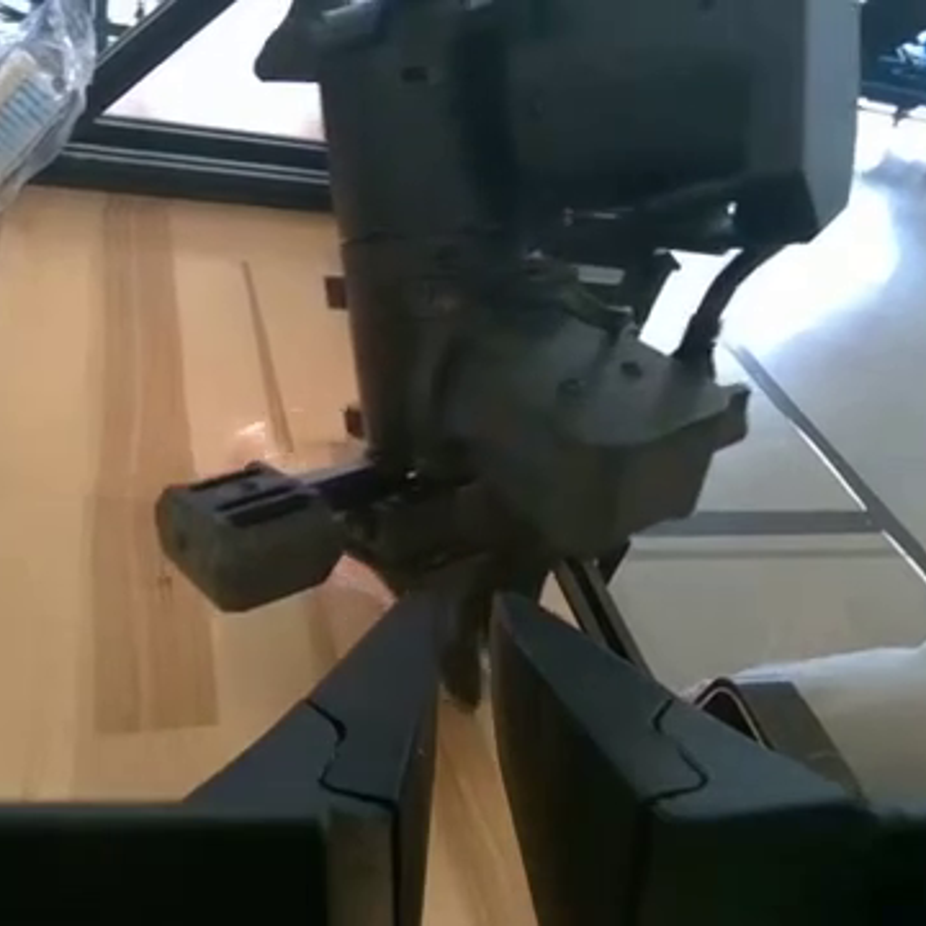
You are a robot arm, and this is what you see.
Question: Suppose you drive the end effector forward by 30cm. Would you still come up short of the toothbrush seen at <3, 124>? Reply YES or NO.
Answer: NO

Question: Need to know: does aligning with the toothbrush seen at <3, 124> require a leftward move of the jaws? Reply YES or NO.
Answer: YES

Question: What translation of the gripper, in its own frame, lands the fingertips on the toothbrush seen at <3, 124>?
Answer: 11.2cm to the left, then 6.7cm up, then 13.6cm forward

